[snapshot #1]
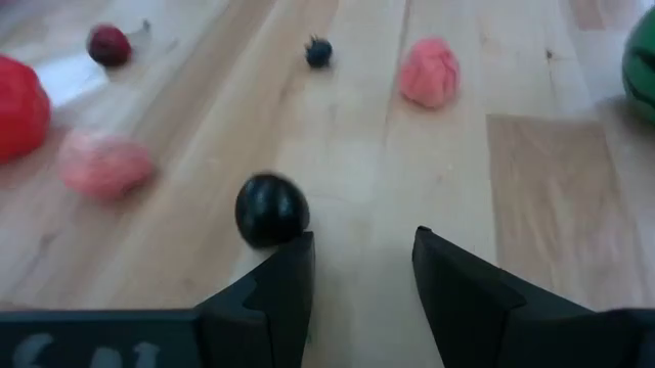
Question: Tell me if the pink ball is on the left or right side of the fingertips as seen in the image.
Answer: Right.

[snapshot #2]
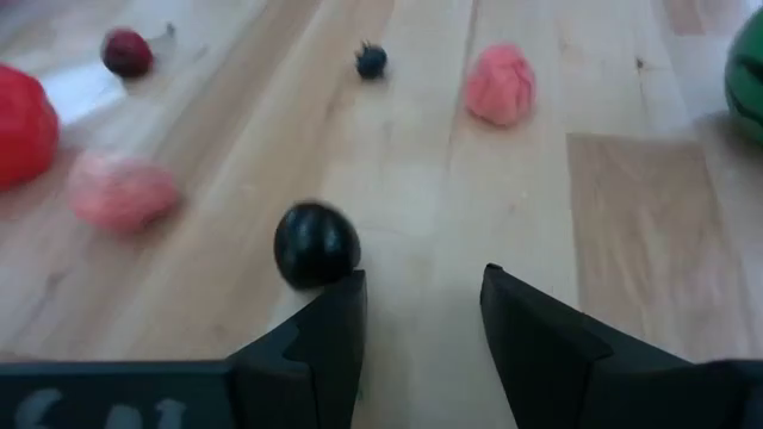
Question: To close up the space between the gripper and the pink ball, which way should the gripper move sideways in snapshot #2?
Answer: Right.

